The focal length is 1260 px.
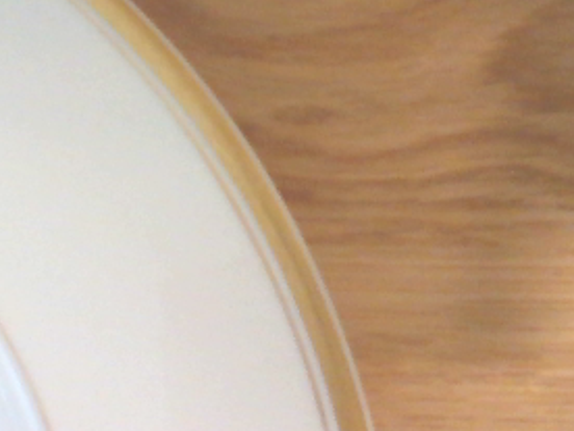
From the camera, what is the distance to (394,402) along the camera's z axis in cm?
19.5

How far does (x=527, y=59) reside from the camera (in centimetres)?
19.7

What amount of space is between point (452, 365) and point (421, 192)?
26 millimetres

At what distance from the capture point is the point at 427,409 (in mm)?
196

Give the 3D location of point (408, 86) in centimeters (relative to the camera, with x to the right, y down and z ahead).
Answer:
(1.9, -2.0, 19.5)

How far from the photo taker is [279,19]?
19.3 centimetres

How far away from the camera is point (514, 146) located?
0.197 meters

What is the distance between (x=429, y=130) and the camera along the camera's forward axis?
0.195 m

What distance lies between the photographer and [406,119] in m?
0.195

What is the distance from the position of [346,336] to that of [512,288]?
0.026m

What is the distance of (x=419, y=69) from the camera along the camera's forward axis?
19.5 cm

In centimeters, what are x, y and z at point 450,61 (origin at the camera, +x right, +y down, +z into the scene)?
(2.5, -2.4, 19.6)

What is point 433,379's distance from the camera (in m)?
0.196

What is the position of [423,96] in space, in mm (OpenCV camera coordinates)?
(21, -18, 195)
